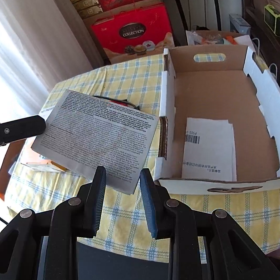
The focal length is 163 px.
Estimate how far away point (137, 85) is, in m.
0.34
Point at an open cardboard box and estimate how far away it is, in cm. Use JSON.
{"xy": [167, 112], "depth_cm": 19.8}
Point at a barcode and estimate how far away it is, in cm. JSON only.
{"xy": [192, 139], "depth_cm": 21.3}
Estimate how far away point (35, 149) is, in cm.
14.4
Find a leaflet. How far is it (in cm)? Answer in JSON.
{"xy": [99, 139], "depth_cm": 13.6}
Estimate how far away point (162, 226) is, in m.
0.07
